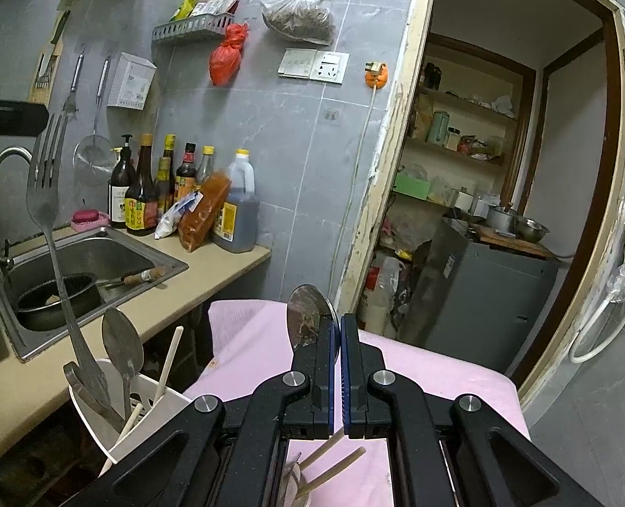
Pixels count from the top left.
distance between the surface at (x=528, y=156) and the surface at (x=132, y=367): 80.4 inches
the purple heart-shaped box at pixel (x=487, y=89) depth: can't see any purple heart-shaped box
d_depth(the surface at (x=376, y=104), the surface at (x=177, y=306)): 5.4 inches
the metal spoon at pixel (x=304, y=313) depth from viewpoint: 5.1 inches
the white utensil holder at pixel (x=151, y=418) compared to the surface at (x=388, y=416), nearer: the surface at (x=388, y=416)
